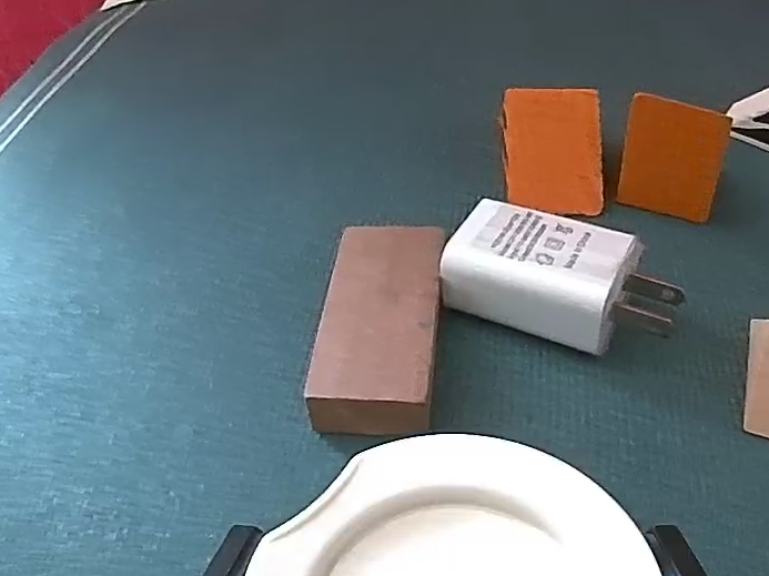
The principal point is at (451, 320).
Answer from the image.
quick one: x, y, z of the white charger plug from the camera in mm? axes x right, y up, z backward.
[19, 16, -155]
